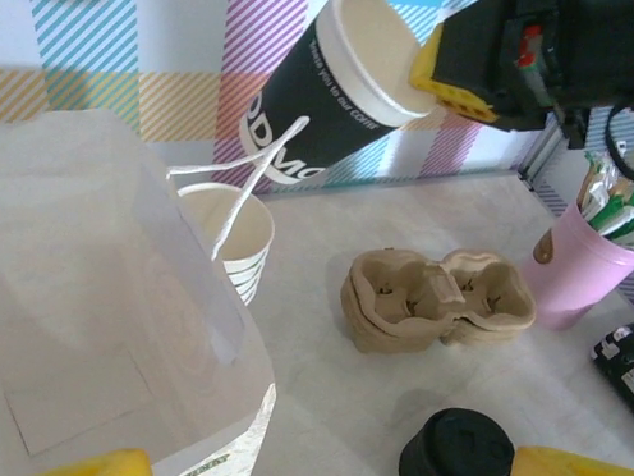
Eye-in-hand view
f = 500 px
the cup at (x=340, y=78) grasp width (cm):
7.2
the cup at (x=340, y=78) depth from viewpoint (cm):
26.4
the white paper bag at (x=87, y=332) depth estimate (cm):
45.0
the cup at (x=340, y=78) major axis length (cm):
12.5
